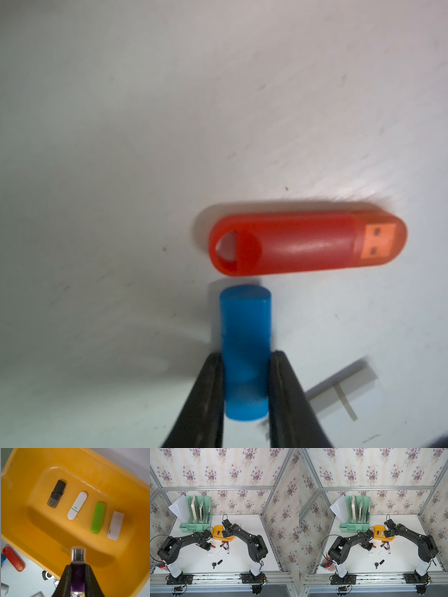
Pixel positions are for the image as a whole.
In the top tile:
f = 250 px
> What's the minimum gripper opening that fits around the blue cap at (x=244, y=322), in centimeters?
Just about 1.7 cm.
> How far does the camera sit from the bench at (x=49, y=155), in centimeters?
The depth is 6.2 cm.
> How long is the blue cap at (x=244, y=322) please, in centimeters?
I make the blue cap at (x=244, y=322) about 4.9 cm.
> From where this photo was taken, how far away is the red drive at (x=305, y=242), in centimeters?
About 7.5 cm.
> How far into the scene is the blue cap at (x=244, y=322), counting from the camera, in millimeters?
I'd estimate 82 mm.
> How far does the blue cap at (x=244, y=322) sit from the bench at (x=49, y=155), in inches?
Roughly 2.7 in in a straight line.
